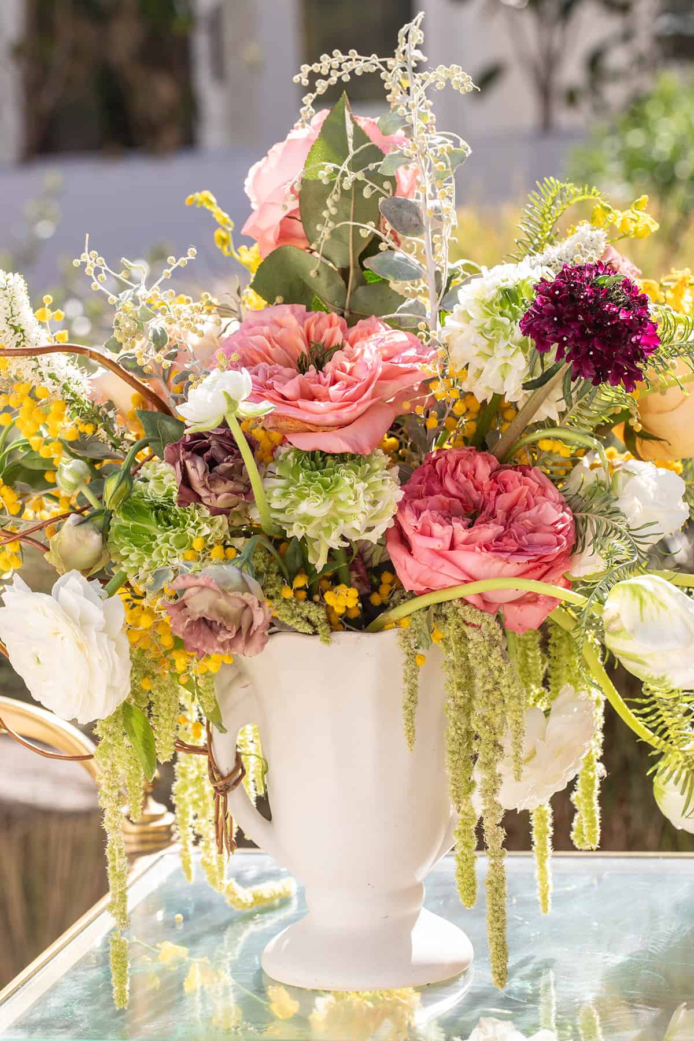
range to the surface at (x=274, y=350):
90 centimetres
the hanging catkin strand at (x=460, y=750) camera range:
88 centimetres
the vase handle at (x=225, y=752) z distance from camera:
96 centimetres
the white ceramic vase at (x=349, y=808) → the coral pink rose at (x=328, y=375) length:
22 centimetres
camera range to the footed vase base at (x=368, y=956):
95 centimetres
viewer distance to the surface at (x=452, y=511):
88 centimetres
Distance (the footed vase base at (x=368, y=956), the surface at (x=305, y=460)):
27 centimetres
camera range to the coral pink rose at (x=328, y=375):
87 centimetres
